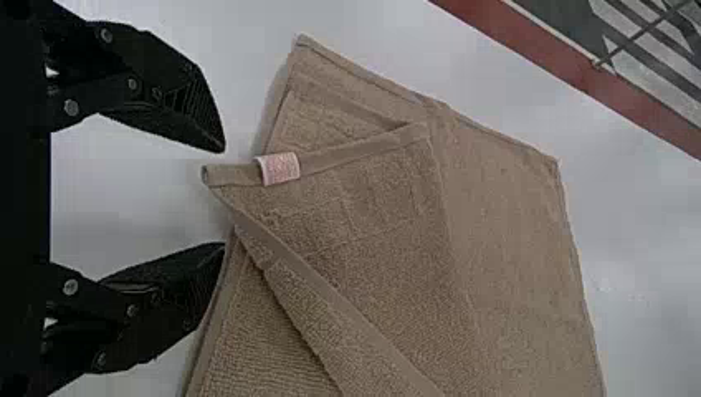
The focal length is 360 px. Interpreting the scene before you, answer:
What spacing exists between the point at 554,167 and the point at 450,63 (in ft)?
0.57

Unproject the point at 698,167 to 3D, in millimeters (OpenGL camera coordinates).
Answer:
(622, 52, -635)

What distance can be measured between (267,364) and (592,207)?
41.5cm

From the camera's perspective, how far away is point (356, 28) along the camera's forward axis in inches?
14.72

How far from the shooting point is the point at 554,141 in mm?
454

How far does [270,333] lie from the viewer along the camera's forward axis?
0.702 feet

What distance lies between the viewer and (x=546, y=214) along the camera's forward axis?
1.238 feet

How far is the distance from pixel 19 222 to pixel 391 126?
27.5 centimetres

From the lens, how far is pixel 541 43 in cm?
271.5

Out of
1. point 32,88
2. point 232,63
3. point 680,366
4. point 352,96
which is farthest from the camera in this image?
point 680,366

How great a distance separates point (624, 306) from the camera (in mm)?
373

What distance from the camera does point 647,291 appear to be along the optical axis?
1.319ft

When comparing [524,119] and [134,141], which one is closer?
[134,141]

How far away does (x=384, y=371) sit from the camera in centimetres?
23.0

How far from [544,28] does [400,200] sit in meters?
3.29

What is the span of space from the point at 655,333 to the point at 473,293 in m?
0.25

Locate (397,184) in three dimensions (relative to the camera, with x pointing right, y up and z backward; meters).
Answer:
(0.039, 0.010, -0.300)

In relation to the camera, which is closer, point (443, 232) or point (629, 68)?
point (443, 232)

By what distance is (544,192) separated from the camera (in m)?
0.39

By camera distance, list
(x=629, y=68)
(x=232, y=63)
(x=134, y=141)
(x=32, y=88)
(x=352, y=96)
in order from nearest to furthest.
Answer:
(x=32, y=88) → (x=134, y=141) → (x=232, y=63) → (x=352, y=96) → (x=629, y=68)

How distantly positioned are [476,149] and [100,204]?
32.6 cm

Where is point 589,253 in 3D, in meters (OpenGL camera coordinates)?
(0.259, -0.062, -0.385)

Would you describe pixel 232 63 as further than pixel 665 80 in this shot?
No
